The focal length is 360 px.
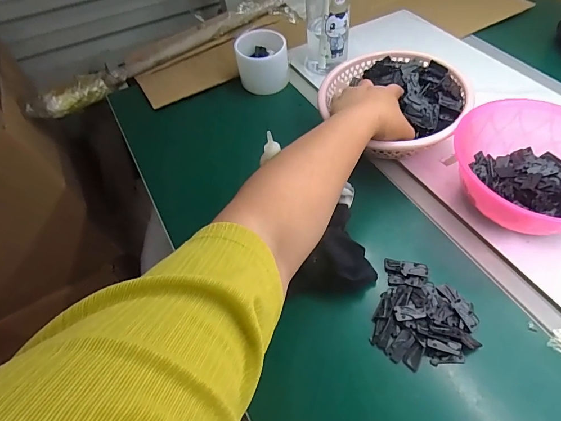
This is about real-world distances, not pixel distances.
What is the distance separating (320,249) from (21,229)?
0.594 m

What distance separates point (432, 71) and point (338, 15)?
17.7cm

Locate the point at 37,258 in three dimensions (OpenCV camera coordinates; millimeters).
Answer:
(-456, 90, 735)

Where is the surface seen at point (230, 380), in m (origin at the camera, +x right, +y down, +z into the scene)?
(-0.027, 0.094, 0.205)

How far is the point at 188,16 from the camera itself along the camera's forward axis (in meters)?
0.822

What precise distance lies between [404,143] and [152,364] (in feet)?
1.272

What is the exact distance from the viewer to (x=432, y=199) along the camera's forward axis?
0.487m

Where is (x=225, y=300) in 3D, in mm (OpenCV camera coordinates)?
(-31, 52, 214)

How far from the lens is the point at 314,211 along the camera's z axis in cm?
32.9

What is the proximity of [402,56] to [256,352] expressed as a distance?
495mm

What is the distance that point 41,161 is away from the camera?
0.663m

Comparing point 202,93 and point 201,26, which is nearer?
point 202,93

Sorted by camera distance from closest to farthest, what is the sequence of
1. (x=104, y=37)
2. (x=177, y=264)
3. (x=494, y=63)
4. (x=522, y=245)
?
(x=177, y=264) → (x=522, y=245) → (x=494, y=63) → (x=104, y=37)

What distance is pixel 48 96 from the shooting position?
670mm

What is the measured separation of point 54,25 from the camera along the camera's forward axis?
2.564 ft

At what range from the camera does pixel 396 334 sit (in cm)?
37.3

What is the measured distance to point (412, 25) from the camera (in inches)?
28.43

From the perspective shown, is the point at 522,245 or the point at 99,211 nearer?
the point at 522,245

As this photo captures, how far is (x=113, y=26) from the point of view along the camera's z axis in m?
0.860

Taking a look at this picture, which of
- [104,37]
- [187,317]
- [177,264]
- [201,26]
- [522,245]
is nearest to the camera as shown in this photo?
[187,317]

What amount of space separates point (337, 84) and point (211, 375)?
1.513 feet

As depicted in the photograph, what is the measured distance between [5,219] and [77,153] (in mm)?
231

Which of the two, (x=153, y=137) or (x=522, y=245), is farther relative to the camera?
(x=153, y=137)
